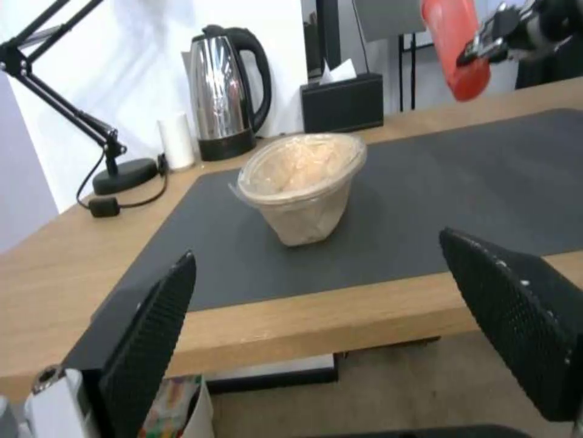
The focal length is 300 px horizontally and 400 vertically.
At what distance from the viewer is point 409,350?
1.27 metres

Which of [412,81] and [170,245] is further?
[412,81]

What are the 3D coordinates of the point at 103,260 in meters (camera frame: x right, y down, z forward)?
(-0.277, 0.041, 0.431)

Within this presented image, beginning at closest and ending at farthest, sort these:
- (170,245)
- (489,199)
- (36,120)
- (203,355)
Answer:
(203,355)
(489,199)
(170,245)
(36,120)

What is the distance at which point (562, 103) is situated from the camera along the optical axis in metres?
0.63

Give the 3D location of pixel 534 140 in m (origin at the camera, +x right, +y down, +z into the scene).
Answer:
(0.406, -0.103, 0.484)

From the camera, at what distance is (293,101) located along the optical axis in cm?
83.7

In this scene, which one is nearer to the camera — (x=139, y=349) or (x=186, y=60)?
(x=139, y=349)

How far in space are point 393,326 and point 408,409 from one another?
3.296 feet

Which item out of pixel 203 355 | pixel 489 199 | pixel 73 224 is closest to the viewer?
pixel 203 355

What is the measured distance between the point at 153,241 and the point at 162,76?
52.7 cm

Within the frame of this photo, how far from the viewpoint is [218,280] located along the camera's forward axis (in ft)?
1.08

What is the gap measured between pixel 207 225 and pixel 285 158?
0.468ft

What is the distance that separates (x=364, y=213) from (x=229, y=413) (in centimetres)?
103.4

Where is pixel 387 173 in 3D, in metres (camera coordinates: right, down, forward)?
(0.158, -0.060, 0.481)

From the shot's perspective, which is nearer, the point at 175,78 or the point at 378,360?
the point at 175,78

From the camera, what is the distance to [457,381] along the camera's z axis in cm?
112.0

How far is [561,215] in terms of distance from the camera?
306 millimetres

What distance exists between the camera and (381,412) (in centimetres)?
107.3

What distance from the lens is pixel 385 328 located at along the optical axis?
9.37 inches

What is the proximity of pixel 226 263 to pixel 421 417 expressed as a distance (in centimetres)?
99.4

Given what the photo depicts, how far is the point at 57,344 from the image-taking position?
0.980ft

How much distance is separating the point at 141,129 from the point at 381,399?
43.01 inches
